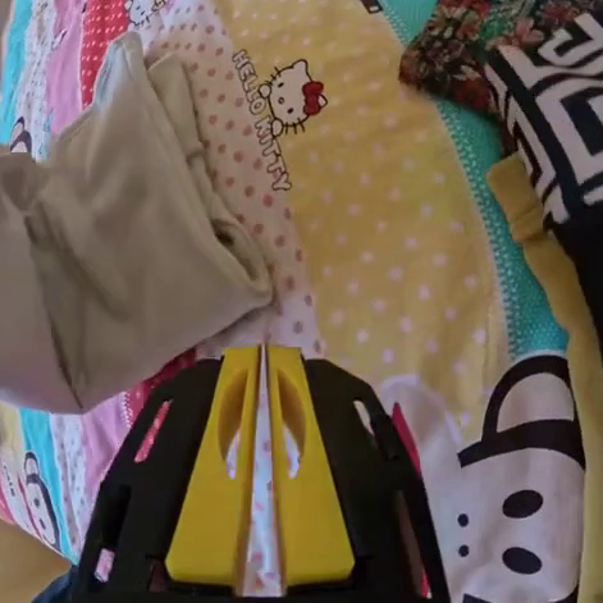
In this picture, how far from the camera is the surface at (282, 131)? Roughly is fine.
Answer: About 22 cm from the camera.
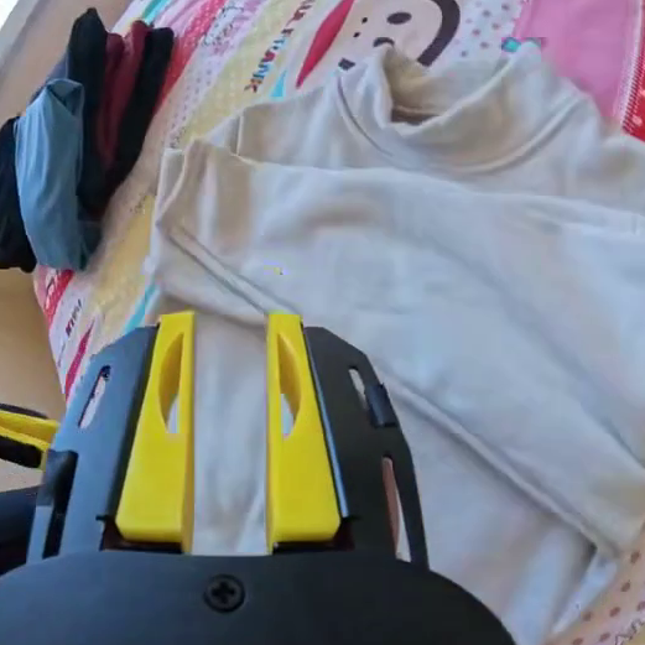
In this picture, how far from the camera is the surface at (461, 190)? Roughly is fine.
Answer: About 20 cm from the camera.
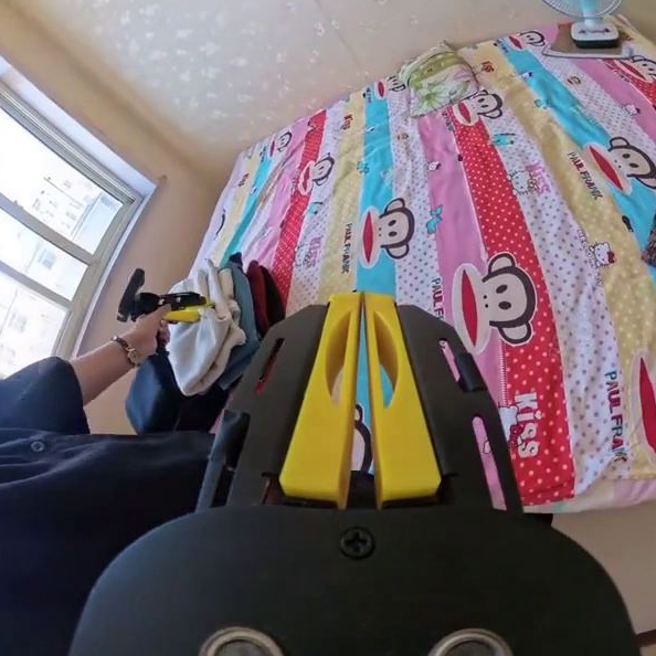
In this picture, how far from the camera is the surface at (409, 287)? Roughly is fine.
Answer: About 62 cm from the camera.
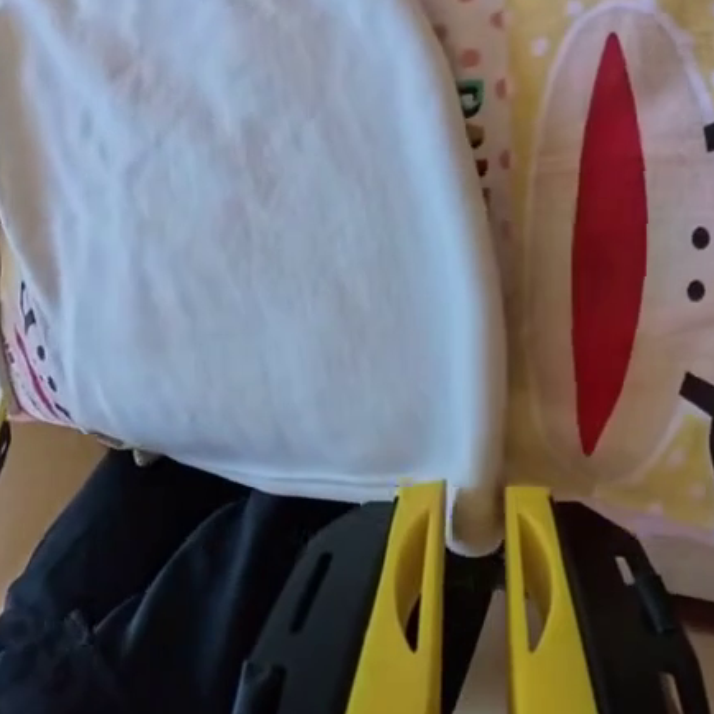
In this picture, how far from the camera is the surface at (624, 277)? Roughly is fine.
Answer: About 14 cm from the camera.
